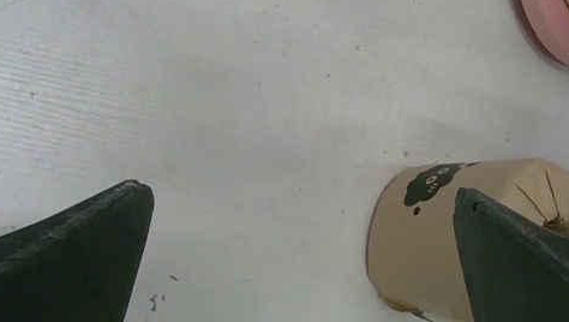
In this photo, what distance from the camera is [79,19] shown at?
0.900ft

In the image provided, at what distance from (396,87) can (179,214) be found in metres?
0.183

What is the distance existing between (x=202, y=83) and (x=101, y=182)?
0.079m

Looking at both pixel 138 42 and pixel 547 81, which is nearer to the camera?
pixel 138 42

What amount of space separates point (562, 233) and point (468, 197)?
0.190 meters

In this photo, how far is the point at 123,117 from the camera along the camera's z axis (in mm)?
285

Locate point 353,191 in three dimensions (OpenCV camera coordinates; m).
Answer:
(0.048, 0.021, 0.357)

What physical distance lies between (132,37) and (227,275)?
0.146 meters

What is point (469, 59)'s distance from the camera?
0.416 meters

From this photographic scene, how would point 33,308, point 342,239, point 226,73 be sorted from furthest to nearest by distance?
point 342,239
point 226,73
point 33,308

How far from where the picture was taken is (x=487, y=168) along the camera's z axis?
11.53 inches

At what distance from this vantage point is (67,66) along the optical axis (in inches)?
10.70

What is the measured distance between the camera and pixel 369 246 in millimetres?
358

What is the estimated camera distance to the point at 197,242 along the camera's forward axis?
0.304 m

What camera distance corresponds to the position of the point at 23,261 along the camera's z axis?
3.57 inches

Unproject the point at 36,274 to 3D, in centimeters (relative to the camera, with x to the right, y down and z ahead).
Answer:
(-4.3, 2.0, 9.4)

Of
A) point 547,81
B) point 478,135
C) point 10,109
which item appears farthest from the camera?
point 547,81

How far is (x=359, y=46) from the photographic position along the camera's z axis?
14.24 inches

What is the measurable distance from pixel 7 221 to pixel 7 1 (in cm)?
10.7

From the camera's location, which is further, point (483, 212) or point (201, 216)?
point (201, 216)

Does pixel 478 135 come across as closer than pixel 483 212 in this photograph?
No

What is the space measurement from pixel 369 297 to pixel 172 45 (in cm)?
21.1

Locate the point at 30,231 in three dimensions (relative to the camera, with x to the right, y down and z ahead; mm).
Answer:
(-50, 14, 107)
